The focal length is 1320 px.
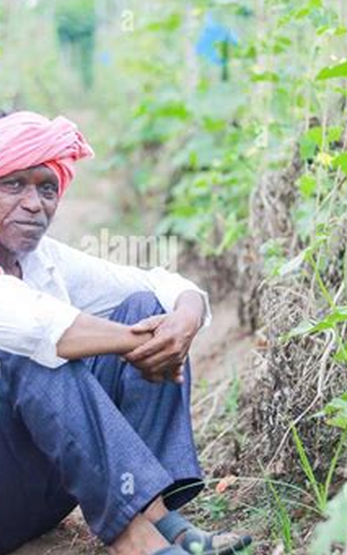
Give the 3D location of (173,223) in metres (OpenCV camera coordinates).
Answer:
(0.00, -0.24, 5.87)

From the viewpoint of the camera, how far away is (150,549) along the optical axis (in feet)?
8.76

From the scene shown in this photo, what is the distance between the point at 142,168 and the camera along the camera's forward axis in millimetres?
6850

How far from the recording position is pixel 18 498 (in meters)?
2.79

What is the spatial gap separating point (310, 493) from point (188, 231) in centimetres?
248

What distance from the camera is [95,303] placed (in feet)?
10.3

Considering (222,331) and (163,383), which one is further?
(222,331)

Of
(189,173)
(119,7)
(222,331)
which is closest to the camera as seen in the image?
(222,331)

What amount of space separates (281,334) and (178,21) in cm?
369

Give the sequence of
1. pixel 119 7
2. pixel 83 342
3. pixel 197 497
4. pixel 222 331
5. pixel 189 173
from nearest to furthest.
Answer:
pixel 83 342
pixel 197 497
pixel 222 331
pixel 189 173
pixel 119 7

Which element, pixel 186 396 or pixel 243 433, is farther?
pixel 243 433

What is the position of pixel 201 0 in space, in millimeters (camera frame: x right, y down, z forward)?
(119, -1195, 5711)

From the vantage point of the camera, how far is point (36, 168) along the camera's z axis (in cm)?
285

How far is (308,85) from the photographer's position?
3.81 metres

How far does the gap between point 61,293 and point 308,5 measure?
42.0 inches

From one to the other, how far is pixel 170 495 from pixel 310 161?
143 cm

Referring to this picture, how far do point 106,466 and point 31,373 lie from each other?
0.23 m

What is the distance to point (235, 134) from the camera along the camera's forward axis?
16.4 feet

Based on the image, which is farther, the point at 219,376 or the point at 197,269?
the point at 197,269

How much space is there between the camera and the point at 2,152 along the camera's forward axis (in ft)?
9.18

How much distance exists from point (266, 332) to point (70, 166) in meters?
0.71

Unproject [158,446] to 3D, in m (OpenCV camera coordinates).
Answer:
(-0.03, 0.36, 2.83)

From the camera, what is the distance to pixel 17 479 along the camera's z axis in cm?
276
